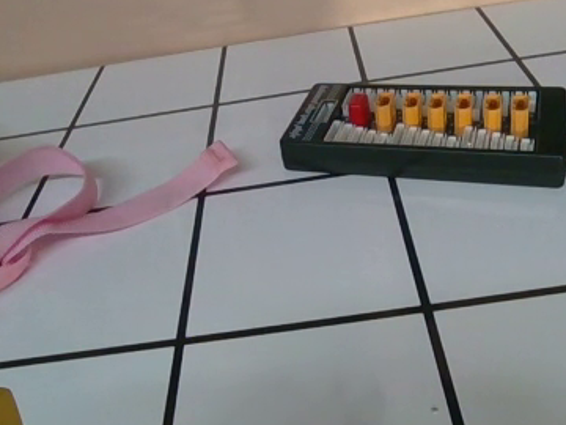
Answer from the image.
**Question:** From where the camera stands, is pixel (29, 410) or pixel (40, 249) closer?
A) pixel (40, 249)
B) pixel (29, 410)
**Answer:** B

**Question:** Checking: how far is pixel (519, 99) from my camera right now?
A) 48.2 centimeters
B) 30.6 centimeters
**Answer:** B

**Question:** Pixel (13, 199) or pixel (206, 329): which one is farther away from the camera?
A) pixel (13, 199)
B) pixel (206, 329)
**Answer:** A

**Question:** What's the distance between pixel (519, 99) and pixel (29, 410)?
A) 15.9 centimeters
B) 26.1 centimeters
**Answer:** B

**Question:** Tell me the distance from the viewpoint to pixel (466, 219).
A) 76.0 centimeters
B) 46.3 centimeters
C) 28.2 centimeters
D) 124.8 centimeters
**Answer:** C

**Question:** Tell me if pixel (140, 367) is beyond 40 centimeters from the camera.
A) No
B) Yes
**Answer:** A

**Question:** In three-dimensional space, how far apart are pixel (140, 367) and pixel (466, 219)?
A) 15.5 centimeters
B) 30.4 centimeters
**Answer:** A

